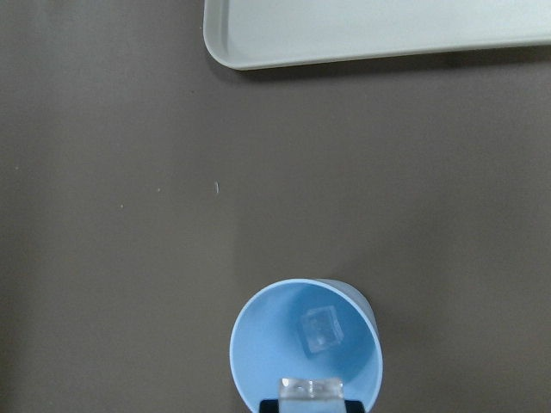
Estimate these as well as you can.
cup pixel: (267, 345)
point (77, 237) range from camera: 0.347 metres.
